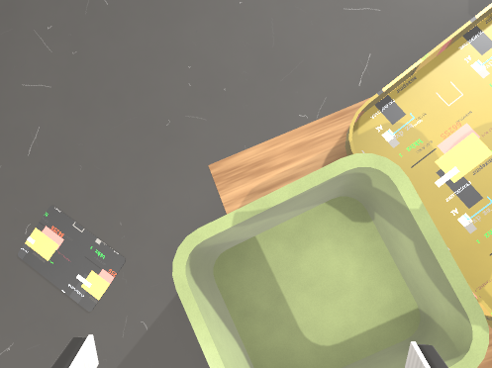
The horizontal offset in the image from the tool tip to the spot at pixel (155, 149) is 8.2 centimeters left.
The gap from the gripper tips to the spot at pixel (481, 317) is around 14.5 centimeters.
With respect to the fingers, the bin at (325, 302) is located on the right.
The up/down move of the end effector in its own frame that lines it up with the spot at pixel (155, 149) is 1.9 centimeters up.
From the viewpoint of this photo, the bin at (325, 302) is 29.2 centimeters away.
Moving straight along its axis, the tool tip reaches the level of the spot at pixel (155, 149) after 22.7 centimeters.
